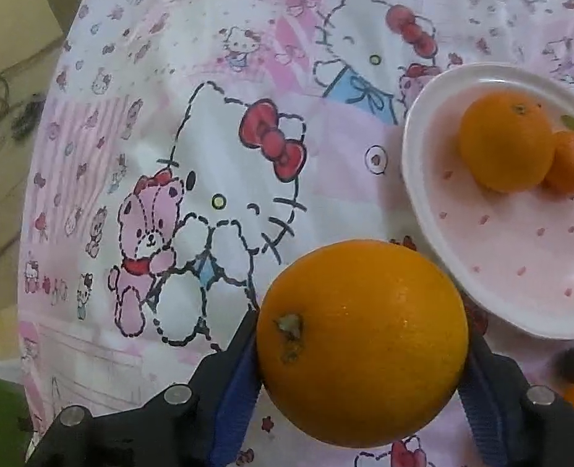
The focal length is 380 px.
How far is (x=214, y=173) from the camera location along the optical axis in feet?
0.623

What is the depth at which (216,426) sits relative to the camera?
0.071 meters

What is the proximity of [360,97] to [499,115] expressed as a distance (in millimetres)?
86

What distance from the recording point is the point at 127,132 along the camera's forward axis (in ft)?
0.694

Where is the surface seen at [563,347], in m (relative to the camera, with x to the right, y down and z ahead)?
(0.160, 0.070, 0.174)

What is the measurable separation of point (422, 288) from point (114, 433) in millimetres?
81

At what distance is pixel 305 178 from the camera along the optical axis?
201mm

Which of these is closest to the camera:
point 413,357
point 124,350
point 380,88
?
point 413,357

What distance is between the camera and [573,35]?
0.257 metres

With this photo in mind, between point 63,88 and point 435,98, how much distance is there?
261 millimetres

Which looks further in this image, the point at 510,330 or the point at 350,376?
the point at 510,330

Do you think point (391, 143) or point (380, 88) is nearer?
point (391, 143)

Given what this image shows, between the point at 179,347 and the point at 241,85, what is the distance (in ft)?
0.465

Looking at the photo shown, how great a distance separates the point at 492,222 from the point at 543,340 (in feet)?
0.264

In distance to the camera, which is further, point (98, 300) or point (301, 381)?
point (98, 300)

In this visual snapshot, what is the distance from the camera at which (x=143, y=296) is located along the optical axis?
0.172 m

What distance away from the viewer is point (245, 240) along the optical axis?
185 mm

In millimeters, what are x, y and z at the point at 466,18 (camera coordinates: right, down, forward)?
(142, -181, 256)

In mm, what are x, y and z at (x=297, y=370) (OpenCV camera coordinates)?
(2, 33, 87)

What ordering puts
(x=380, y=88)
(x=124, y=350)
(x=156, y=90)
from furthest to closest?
1. (x=380, y=88)
2. (x=156, y=90)
3. (x=124, y=350)

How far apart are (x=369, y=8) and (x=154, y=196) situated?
0.213 m

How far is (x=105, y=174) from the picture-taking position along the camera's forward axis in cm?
21.4

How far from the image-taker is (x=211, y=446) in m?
0.066
